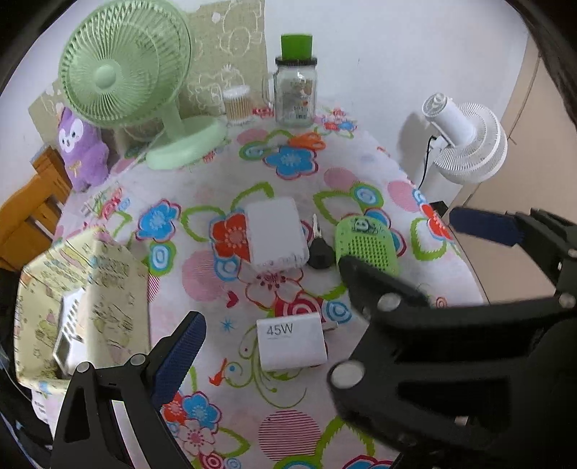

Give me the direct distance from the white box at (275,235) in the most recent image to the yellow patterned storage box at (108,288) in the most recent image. 17.3 cm.
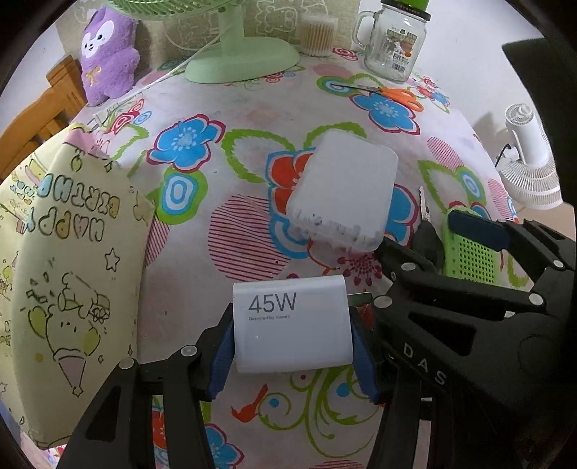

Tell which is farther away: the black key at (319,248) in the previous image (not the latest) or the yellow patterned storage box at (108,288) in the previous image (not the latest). The black key.
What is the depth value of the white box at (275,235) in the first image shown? 22.3 cm.
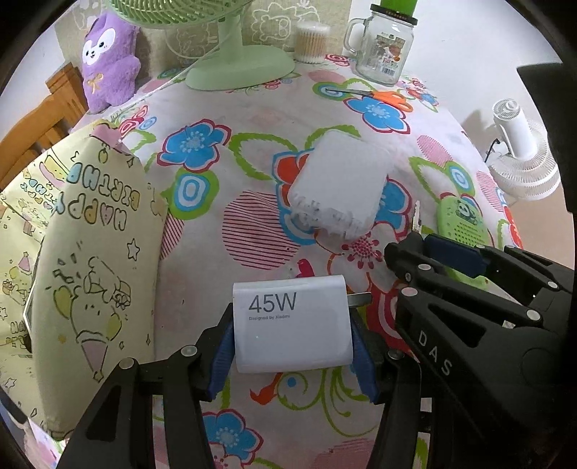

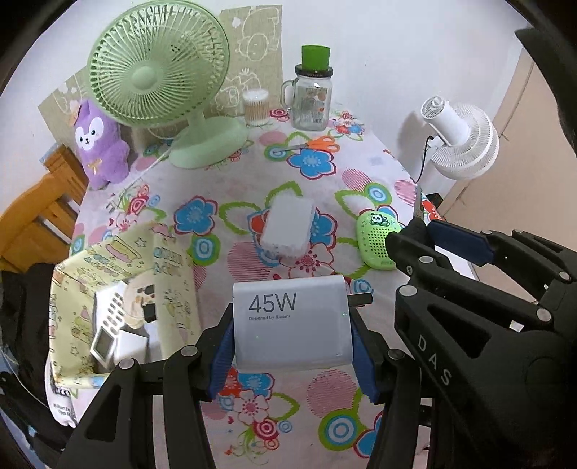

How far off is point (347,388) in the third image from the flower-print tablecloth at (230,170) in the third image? 18.7 cm.
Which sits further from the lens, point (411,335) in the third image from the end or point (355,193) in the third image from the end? Point (355,193) in the third image from the end.
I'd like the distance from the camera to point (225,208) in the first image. 27.9 cm.
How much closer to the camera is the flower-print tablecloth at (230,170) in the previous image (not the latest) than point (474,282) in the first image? 4.6 cm.
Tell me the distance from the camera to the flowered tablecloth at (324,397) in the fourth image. 20.8 cm.
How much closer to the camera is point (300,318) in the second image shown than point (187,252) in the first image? 14.8 cm.
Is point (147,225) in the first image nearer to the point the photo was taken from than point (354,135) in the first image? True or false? True.
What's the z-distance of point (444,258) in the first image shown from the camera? 23.9 cm.
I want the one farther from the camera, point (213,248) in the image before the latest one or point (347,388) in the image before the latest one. Point (213,248) in the image before the latest one.
